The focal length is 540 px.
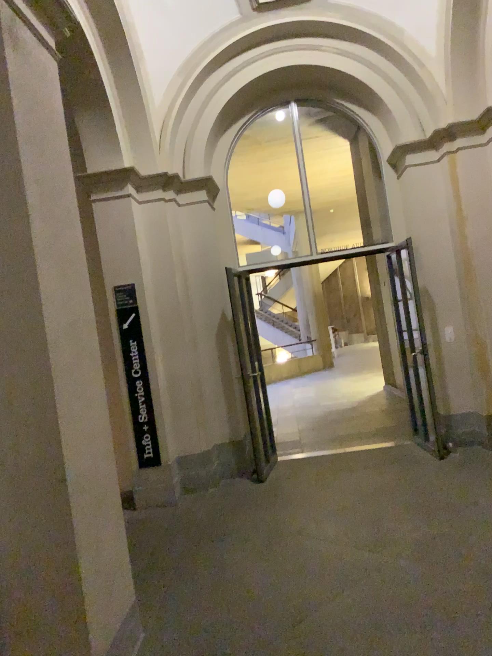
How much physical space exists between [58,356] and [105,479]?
0.59 metres

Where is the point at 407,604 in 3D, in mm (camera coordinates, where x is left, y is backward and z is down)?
(-813, -2721, 1419)

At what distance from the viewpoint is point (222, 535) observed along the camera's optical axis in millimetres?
4004

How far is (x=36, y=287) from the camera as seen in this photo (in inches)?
80.0

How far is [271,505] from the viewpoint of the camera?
4551 millimetres

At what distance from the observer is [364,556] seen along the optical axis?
131 inches

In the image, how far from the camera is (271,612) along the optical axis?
2.83 metres

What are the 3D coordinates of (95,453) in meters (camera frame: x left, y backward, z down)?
(0.63, -2.30, 0.56)

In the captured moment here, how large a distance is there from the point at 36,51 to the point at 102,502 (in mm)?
1935

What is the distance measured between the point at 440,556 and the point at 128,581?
1.85 m

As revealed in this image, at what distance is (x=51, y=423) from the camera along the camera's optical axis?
78.7 inches

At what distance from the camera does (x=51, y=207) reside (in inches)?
88.6

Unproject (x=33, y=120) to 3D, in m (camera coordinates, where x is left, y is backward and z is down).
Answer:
(0.87, -2.23, -0.82)

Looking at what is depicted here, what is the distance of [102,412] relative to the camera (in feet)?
8.20

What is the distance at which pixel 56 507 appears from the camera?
201 cm

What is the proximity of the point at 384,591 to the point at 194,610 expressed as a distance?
1021 millimetres
